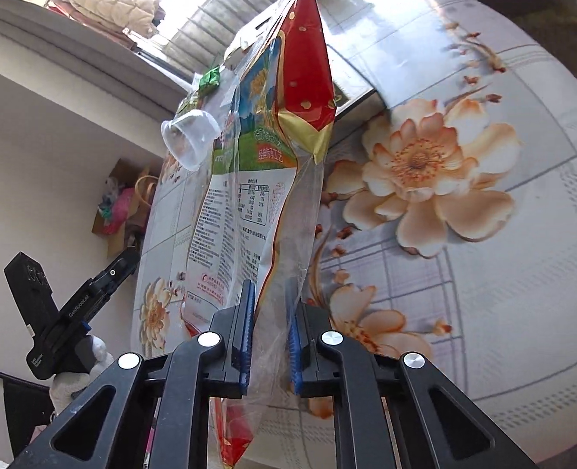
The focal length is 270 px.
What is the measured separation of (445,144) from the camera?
11.9cm

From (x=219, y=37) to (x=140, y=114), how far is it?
123.2cm

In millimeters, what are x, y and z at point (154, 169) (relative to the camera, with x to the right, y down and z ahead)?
(-681, -327, 1188)

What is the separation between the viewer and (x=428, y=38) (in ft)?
0.463

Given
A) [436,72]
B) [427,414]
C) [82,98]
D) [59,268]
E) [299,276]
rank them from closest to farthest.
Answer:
[427,414] → [299,276] → [436,72] → [82,98] → [59,268]

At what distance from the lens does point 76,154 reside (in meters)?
1.034

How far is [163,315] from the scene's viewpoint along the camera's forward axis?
0.861 ft

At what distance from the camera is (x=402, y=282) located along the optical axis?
0.383 feet

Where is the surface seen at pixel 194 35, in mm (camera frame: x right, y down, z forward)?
(-778, -1688, 1660)

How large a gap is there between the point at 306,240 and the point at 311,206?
0.53 inches

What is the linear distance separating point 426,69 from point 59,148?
5.252 feet

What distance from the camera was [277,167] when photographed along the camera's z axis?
0.110m

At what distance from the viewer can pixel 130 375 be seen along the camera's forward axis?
57mm

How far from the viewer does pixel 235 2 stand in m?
1.422

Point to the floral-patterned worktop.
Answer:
(525, 242)

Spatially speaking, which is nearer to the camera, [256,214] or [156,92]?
[256,214]

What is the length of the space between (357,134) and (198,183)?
206 millimetres
